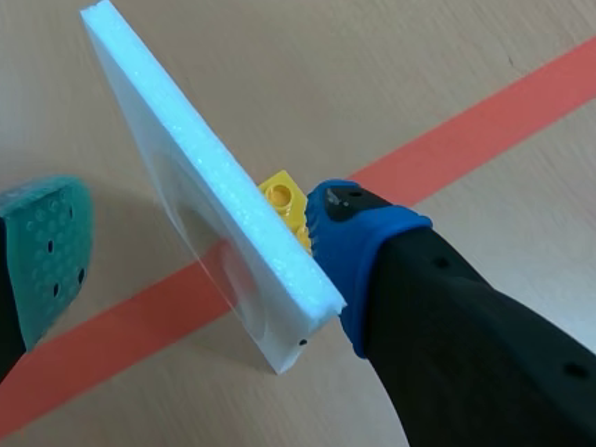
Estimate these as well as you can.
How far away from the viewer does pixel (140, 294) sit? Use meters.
about 0.180 meters

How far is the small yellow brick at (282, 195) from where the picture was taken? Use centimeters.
about 18.3 centimeters

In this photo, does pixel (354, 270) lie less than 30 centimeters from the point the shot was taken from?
yes

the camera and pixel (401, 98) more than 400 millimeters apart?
no

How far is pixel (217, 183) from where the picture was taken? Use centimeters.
about 8.3 centimeters

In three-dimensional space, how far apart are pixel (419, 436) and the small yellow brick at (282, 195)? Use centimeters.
about 9.4 centimeters

